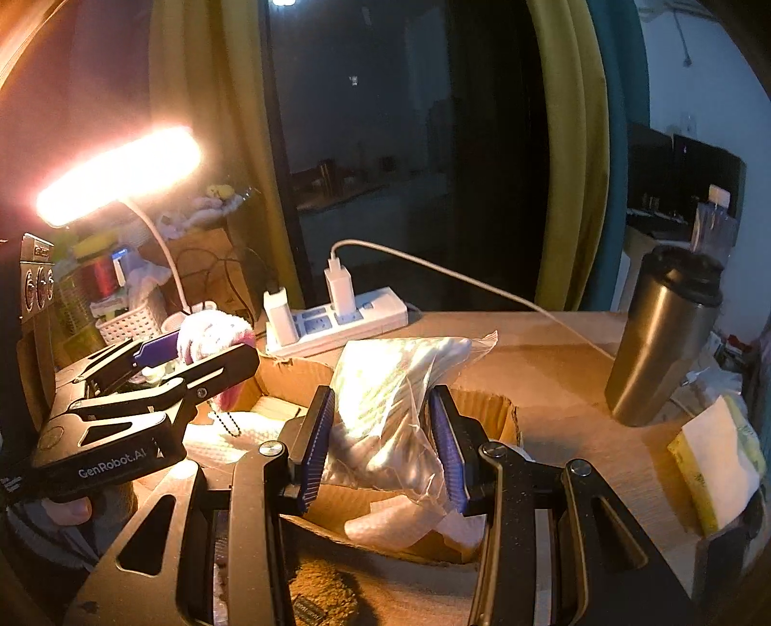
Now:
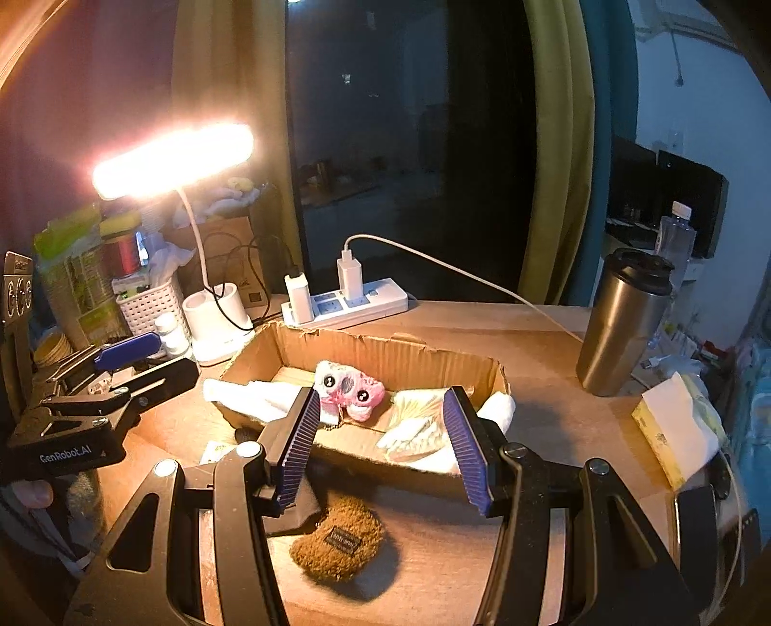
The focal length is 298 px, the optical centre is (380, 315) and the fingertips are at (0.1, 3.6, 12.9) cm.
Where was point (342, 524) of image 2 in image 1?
[307, 593]
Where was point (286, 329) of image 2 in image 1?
[259, 356]
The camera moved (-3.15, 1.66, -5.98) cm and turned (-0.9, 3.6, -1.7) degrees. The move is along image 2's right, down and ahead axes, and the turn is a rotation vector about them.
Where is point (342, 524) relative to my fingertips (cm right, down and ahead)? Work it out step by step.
Match in image 1: (307, 593)
Lens distortion: too large to triangulate
Depth by eye ≈ 18.0 cm
Right of the camera ≈ -2.8 cm
Down from the camera ≈ 15.6 cm
Offset = (right, down, depth) - fingertips = (-2.8, 15.6, 18.0) - (0.1, 3.6, 12.9) = (-2.9, 12.0, 5.1) cm
Between the fingers? no
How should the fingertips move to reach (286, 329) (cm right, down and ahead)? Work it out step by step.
Match in image 1: (259, 356)
Lens distortion: too large to triangulate
Depth by eye ≈ 33.2 cm
Right of the camera ≈ -10.8 cm
Down from the camera ≈ 1.7 cm
Offset = (right, down, depth) - fingertips = (-10.8, 1.7, 33.2) - (0.1, 3.6, 12.9) = (-10.9, -1.9, 20.3) cm
Between the fingers? no
